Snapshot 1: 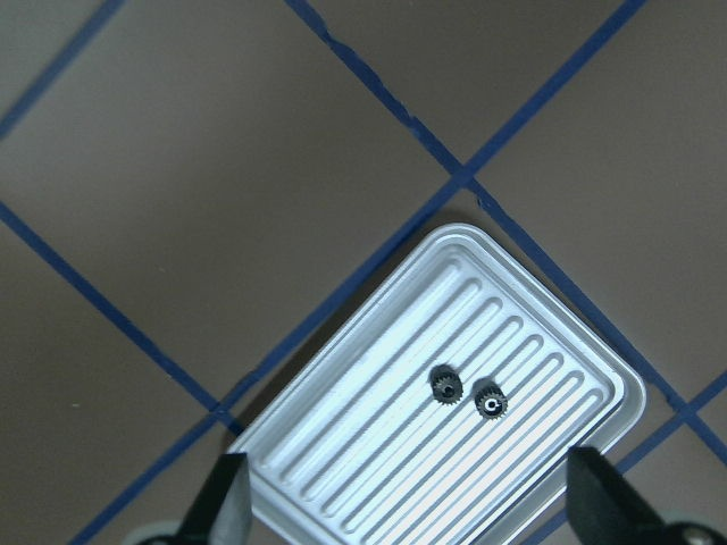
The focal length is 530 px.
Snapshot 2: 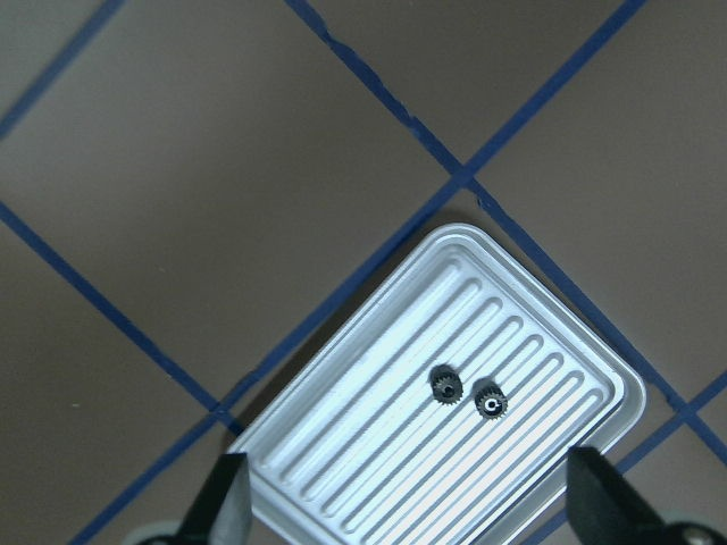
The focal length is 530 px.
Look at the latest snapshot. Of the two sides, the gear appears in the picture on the right.
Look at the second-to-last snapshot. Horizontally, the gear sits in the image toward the right.
